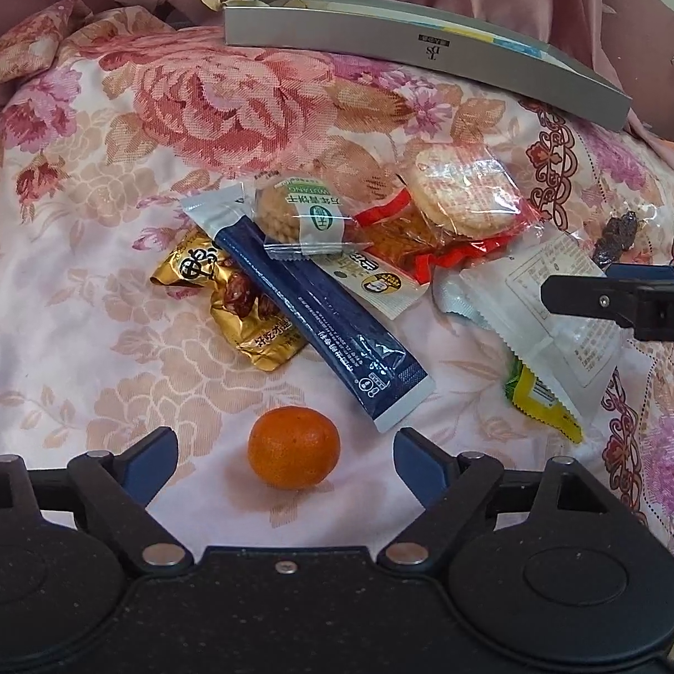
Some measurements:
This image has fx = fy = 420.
(1) Using the wrist camera's axes, express the position of the green-labelled biscuit located at column 303, row 216 relative to the round rice cracker located at column 464, row 196 as left/right, up/down and forward/back distances.
Solution: 98 millimeters left / 22 millimeters down / 15 millimeters back
(2) Looking at the gripper camera image, is the small orange located at column 293, row 446 narrower than 20 millimeters?
Solution: no
(3) In the displayed image, does the round rice cracker lie down or up relative to the small orange located at column 293, row 446?
Solution: up
(4) Going by the photo, to move the small orange located at column 293, row 446 to where the round rice cracker is, would you go right or left?
Solution: right
